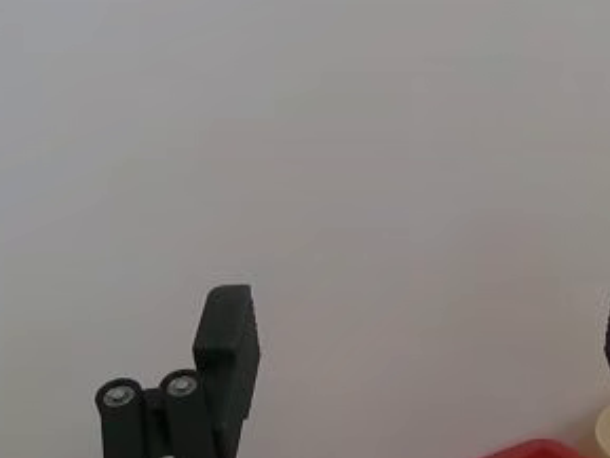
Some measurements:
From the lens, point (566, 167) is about 18.1 inches away.
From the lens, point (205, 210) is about 14.8 inches away.
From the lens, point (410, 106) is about 16.0 inches away.
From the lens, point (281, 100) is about 14.9 inches away.
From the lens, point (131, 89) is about 13.8 inches away.
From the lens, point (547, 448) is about 19.1 inches away.
